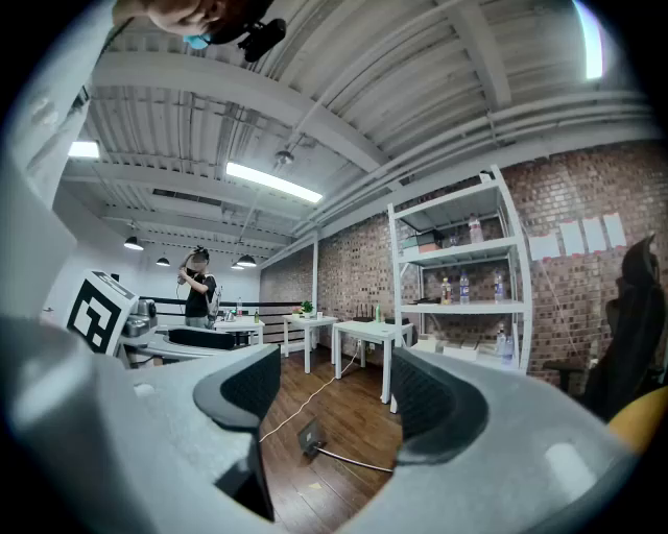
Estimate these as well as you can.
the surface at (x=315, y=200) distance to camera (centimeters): 194.8
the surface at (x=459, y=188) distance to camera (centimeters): 141.5
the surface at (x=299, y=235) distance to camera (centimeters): 350.8
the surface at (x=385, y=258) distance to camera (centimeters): 209.6
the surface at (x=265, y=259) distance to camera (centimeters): 571.4
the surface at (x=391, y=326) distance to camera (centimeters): 161.8
